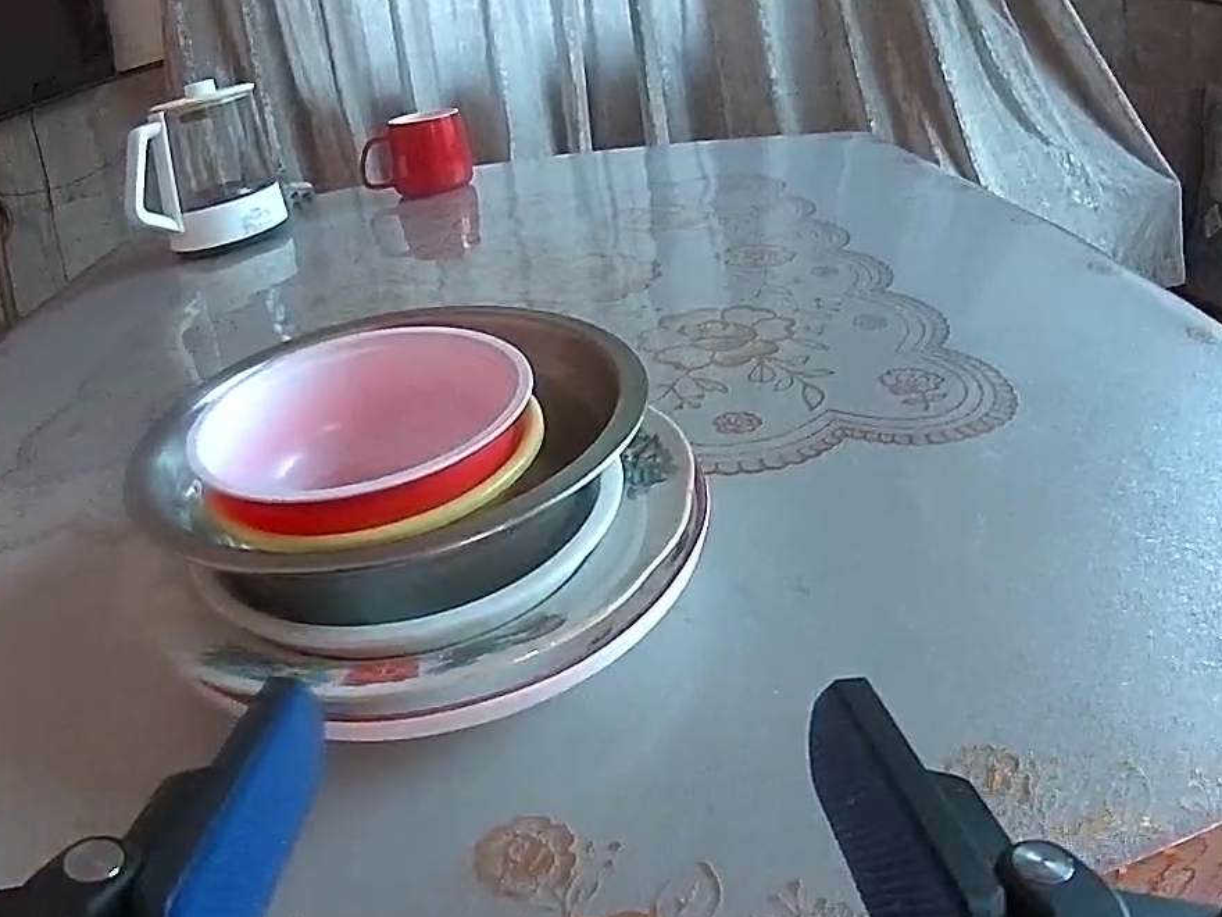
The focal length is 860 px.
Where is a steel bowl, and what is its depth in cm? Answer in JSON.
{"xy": [586, 374], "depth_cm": 29.1}
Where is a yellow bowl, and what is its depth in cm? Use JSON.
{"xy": [517, 461], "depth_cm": 24.7}
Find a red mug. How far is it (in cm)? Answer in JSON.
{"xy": [432, 161], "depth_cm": 85.8}
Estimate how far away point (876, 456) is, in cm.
34.3
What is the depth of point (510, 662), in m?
0.209
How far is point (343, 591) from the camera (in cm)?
22.2
